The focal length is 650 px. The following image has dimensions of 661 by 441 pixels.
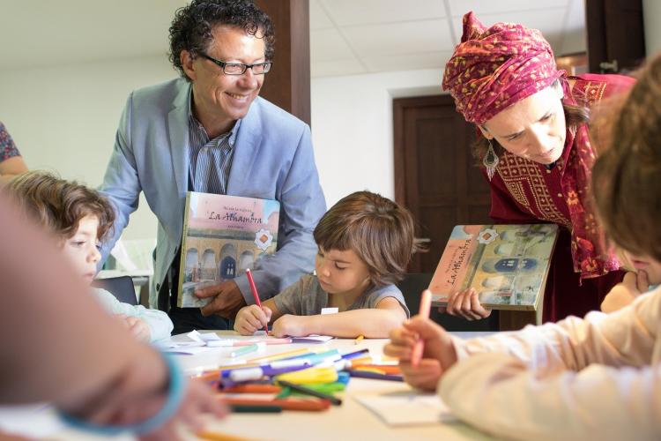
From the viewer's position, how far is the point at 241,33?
1787 mm

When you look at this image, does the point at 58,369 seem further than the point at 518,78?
No

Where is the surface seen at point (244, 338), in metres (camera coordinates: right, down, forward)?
(-0.19, 0.26, 1.45)

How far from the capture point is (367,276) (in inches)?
67.9

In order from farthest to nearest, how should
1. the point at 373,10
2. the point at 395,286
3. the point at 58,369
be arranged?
the point at 373,10 → the point at 395,286 → the point at 58,369

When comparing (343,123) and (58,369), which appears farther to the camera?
(343,123)

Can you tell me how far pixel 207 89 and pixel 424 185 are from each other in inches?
188

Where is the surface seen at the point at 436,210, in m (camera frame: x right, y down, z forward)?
(1.04, -0.10, 6.36)

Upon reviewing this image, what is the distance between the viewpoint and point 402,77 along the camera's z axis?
6.25m

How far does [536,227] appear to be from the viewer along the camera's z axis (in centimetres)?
154

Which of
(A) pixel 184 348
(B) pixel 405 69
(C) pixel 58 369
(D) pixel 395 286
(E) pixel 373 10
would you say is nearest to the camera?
(C) pixel 58 369

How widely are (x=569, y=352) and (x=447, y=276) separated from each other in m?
0.69

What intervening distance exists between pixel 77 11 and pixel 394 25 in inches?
95.5

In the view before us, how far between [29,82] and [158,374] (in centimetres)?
684

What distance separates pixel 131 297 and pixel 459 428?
140 centimetres

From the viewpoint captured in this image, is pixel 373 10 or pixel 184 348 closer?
pixel 184 348

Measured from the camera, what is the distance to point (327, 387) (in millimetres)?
779

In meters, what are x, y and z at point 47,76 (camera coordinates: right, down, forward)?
(-2.77, -1.41, 6.38)

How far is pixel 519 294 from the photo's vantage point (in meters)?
1.36

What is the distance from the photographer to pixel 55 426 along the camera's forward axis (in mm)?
646

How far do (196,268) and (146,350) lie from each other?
1.40 m

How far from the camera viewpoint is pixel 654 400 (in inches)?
20.0

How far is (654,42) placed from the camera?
257cm
